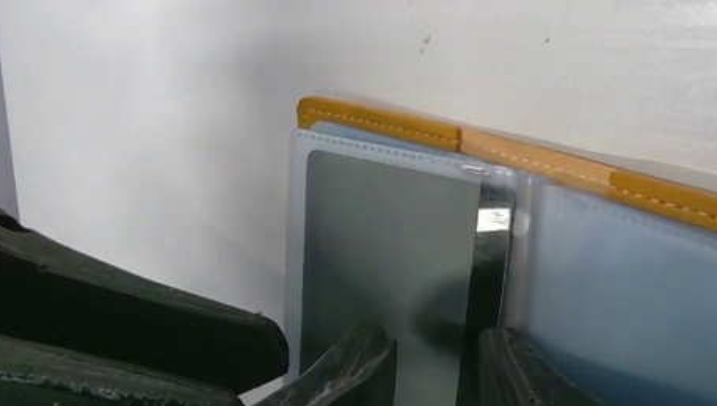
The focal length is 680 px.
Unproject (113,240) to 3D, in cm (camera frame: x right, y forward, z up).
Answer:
(-12.4, 36.6, -2.0)

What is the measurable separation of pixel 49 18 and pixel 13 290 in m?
0.287

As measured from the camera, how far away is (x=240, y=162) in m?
0.243

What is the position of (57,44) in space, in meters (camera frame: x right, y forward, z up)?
(-0.165, 0.409, 0.087)

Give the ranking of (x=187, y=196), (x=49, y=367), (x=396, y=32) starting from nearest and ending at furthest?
(x=49, y=367)
(x=396, y=32)
(x=187, y=196)

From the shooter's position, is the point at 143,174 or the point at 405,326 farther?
the point at 143,174

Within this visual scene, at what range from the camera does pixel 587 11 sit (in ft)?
0.410

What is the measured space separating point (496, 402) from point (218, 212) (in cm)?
16.7

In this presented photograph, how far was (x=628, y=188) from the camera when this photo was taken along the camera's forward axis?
0.384 ft

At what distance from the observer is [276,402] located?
0.097 m

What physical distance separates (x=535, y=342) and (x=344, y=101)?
0.290 feet

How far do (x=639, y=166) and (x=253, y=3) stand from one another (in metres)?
0.146

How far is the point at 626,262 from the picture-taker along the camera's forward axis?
0.379 ft

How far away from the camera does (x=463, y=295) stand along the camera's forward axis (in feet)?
0.477

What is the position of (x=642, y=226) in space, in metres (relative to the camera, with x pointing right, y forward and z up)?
(0.050, 0.113, -0.004)

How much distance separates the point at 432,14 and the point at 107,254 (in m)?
0.276

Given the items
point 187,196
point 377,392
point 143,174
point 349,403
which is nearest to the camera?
point 349,403

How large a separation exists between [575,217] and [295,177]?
8.7 centimetres

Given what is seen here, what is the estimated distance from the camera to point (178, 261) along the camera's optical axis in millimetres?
299

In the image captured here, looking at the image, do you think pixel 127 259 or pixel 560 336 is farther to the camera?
pixel 127 259

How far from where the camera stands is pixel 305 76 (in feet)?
0.674

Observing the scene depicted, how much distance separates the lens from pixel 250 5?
0.227m

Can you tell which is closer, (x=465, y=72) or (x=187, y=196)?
(x=465, y=72)
